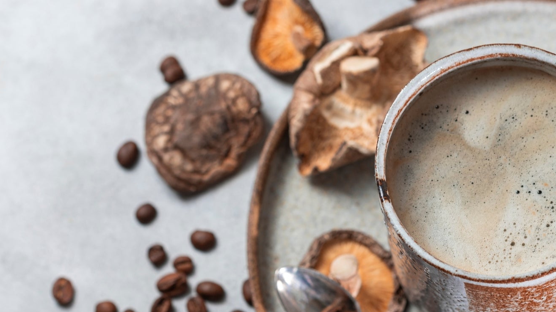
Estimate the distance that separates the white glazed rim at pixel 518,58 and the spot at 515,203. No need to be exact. 5 cm
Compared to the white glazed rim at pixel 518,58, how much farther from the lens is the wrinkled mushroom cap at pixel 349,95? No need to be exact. 11 cm
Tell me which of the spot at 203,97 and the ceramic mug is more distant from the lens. the spot at 203,97
